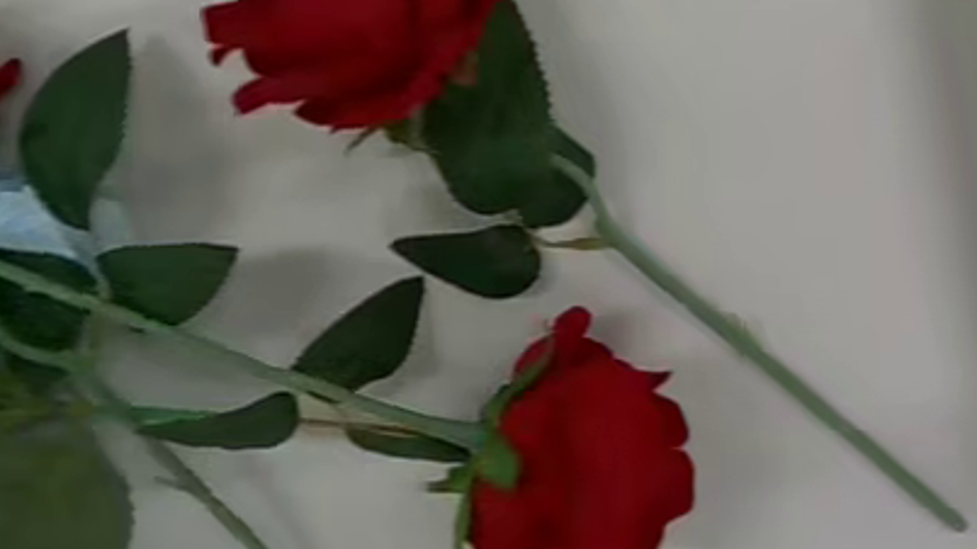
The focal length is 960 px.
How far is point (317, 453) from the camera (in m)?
0.374
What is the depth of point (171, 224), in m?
0.359
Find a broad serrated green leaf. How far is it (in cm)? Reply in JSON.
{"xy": [76, 125], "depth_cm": 31.8}
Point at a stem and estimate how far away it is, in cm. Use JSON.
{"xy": [603, 222], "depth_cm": 33.2}
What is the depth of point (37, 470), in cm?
37.9
